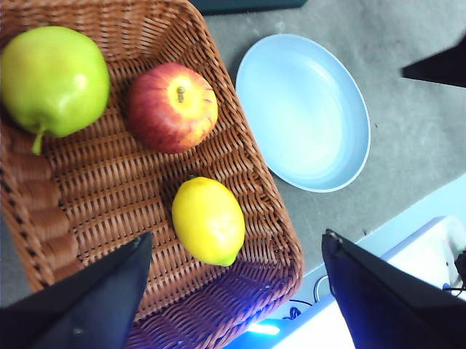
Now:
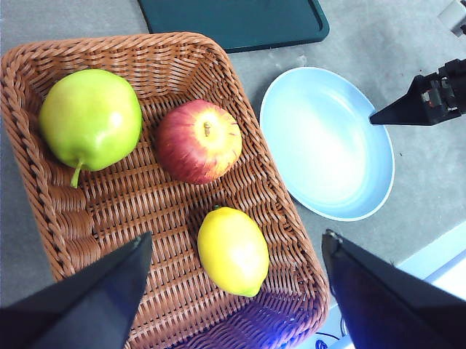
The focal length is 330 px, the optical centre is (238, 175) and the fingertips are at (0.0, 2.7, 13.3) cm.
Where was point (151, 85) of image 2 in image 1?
[120, 46]
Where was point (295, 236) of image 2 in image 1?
[271, 206]
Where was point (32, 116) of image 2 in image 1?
out of view
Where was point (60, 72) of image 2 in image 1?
[17, 28]
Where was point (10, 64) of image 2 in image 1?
out of view
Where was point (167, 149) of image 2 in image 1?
[137, 115]
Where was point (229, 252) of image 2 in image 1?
[204, 222]
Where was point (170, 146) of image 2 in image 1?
[141, 112]
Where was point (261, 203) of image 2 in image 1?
[238, 174]
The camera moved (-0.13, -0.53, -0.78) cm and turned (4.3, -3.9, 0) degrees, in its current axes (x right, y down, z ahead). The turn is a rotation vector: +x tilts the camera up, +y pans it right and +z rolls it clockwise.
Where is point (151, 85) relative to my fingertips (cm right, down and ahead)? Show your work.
In image 1: (120, 46)
Lens distortion: small
With the camera's turn undone = (120, 46) rotated by (-4.3, 3.9, 0) degrees = (147, 76)
Disparity in y = 76 − 85 = -9 px, too small to triangulate
Depth by eye ≈ 33.4 cm
Right of the camera = (x − centre x) × depth / focal length = (151 − 238) × 33.4 / 330 = -8.8 cm
Down from the camera = (y − centre y) × depth / focal length = (85 − 175) × 33.4 / 330 = -9.1 cm
Offset = (right, down, depth) − fingertips = (-8.8, -9.1, 33.4) − (0.0, 2.7, 13.3) = (-8.8, -11.8, 20.1) cm
Between the fingers? no
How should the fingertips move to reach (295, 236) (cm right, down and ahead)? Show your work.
In image 1: (271, 206)
Lens distortion: small
With the camera's turn undone = (271, 206) rotated by (-4.3, 3.9, 0) degrees = (294, 232)
Disparity in y = 232 − 236 = -4 px, too small to triangulate
Depth by eye ≈ 30.4 cm
Right of the camera = (x − centre x) × depth / focal length = (295 − 238) × 30.4 / 330 = 5.3 cm
Down from the camera = (y − centre y) × depth / focal length = (236 − 175) × 30.4 / 330 = 5.6 cm
Offset = (right, down, depth) − fingertips = (5.3, 5.6, 30.4) − (0.0, 2.7, 13.3) = (5.3, 2.9, 17.1) cm
Between the fingers? no
